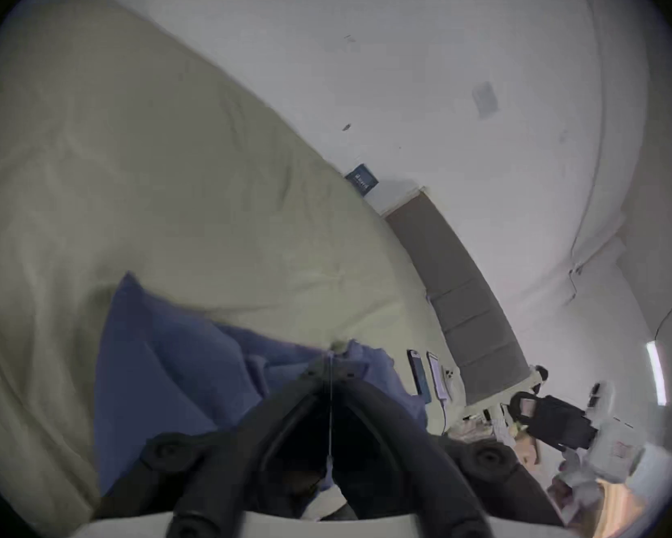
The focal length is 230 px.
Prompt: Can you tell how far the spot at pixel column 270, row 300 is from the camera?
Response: 260 mm

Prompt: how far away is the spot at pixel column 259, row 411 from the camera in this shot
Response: 68 mm

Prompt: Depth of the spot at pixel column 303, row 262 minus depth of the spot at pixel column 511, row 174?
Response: -1002 mm

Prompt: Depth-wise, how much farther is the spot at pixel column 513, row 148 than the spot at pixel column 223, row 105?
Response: 757 mm

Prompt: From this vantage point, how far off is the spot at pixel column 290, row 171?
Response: 527 mm

